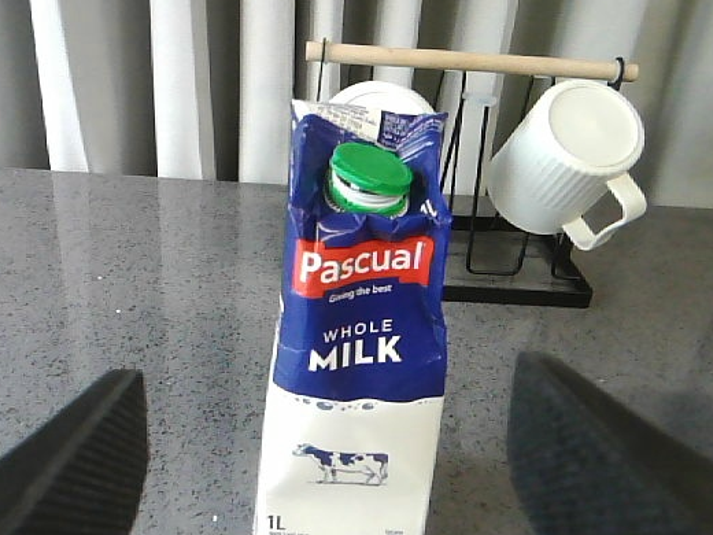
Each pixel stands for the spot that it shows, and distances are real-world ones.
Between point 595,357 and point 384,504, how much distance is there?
9.56 inches

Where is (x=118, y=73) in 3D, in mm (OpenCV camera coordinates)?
(-231, -188, 643)

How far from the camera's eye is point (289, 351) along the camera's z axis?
0.807 ft

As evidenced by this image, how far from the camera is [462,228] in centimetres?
63.0

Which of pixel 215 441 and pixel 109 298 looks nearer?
pixel 215 441

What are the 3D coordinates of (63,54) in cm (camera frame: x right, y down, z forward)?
(-26.8, -19.5, 60.7)

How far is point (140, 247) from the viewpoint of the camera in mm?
555

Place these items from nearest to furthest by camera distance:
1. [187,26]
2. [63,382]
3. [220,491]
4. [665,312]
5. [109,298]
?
[220,491] → [63,382] → [109,298] → [665,312] → [187,26]

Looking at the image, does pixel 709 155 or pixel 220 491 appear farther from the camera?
pixel 709 155

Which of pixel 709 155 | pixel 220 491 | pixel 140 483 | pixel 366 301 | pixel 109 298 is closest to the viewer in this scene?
pixel 140 483

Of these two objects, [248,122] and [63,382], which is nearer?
[63,382]

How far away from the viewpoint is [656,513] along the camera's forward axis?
73mm

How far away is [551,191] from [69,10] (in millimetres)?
447

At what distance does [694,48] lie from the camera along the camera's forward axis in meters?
0.656

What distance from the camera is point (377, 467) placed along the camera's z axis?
0.910 feet

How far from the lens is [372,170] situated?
23.1 cm

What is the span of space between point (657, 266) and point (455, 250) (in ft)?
0.591

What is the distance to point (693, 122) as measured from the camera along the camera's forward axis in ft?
2.277

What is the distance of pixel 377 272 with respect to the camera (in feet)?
0.783

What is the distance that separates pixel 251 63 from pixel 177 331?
28.5 cm

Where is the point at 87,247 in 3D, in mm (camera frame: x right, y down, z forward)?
(-220, -16, 549)

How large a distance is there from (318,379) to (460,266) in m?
0.324

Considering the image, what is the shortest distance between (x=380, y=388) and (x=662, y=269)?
42.8 centimetres
